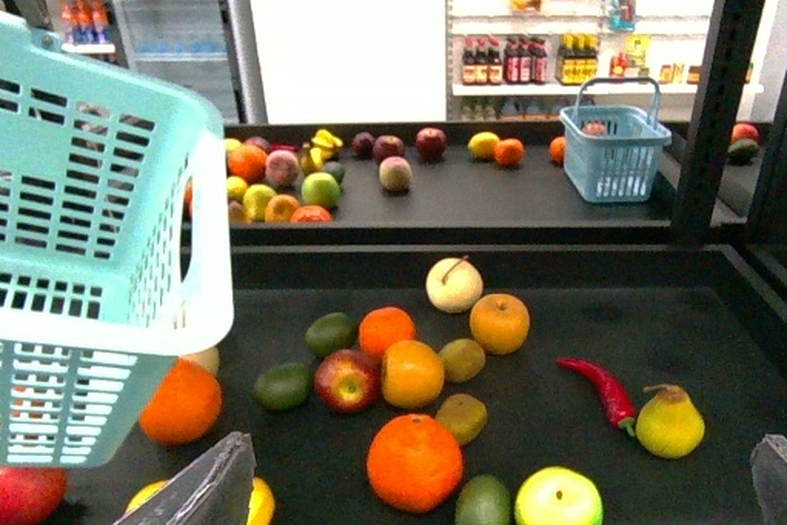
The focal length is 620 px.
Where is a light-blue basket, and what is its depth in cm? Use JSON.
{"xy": [79, 251], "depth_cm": 57.2}
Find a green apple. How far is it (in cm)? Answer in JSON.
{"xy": [559, 510], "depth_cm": 56.2}
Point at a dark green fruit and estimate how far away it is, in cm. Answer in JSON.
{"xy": [484, 513], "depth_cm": 57.4}
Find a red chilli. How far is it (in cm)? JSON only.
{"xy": [618, 402], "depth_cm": 75.1}
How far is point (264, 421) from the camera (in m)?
0.75
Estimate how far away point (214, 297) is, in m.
0.37
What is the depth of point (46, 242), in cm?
55.4
